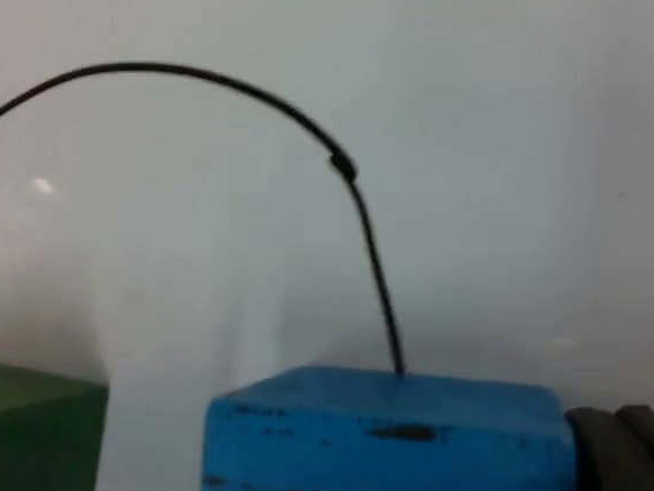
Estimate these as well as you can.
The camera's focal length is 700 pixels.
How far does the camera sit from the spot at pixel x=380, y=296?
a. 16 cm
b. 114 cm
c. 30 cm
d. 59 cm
a.
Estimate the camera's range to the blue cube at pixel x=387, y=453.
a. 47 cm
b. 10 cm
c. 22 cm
b.
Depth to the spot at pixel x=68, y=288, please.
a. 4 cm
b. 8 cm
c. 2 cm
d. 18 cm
d.
